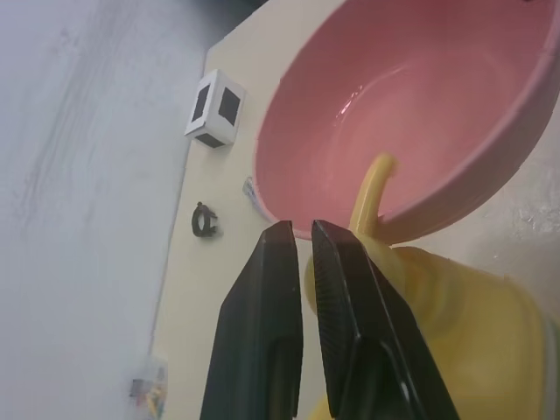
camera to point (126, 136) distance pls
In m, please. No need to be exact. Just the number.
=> 0.64
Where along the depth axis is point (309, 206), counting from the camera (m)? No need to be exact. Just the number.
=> 0.19
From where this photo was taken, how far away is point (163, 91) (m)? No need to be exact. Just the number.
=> 0.71
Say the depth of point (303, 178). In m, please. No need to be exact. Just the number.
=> 0.20
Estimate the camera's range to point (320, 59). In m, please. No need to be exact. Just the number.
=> 0.20
